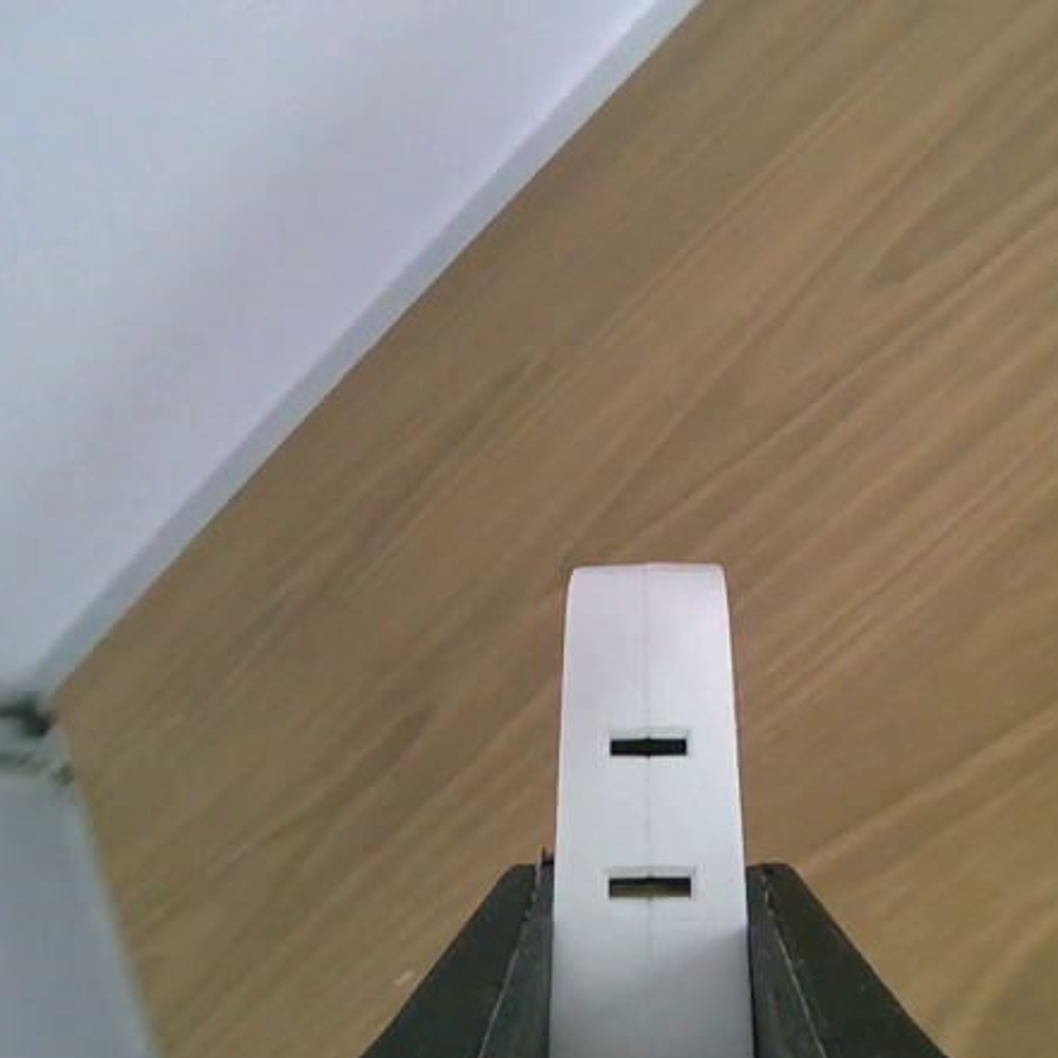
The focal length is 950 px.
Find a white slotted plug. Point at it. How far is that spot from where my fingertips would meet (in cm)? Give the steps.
Where the fingertips would meet: pixel (654, 923), depth ≈ 9.5 cm
White slotted plug: pixel (646, 723), depth ≈ 8.6 cm
Ahead = object depth − fingertip depth = 8.6 − 9.5 = -0.9 cm
Right of the fingertips ≈ -0.1 cm
Down from the fingertips ≈ -2.2 cm
Straight-line distance = √(ahead² + right² + down²) = √((-0.9)² + (-0.1)² + (-2.2)²) = 2.4 cm
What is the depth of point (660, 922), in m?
0.077
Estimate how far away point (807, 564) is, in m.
0.247
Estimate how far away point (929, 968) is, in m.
0.213
